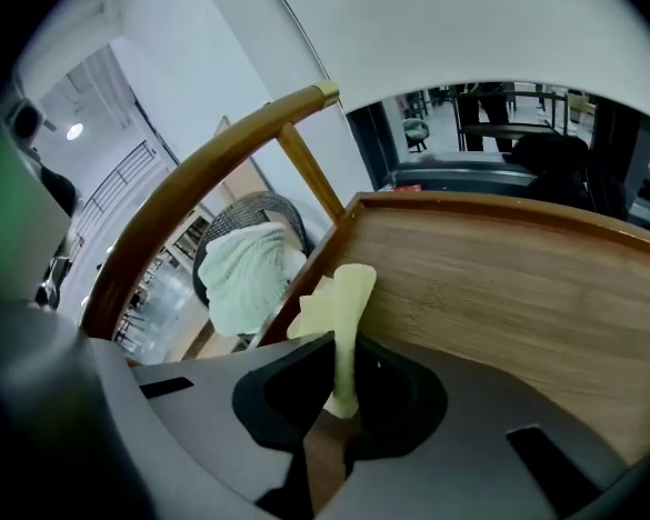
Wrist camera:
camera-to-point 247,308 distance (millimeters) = 464
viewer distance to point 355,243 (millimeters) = 159
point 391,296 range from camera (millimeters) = 112
